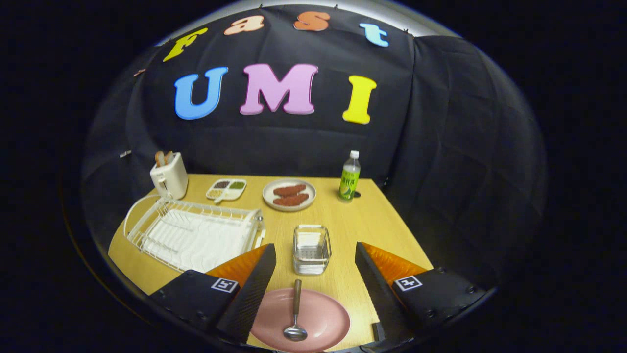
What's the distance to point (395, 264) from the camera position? The camera is 9.5 centimeters from point (395, 264).
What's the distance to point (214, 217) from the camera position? The camera is 42.6 centimeters from point (214, 217).
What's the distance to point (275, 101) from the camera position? The camera is 58.8 centimeters from point (275, 101).
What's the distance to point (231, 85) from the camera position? The camera is 49.7 centimeters from point (231, 85).
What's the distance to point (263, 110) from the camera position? The camera is 60.3 centimeters from point (263, 110).
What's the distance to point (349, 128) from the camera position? The camera is 72.8 centimeters from point (349, 128).
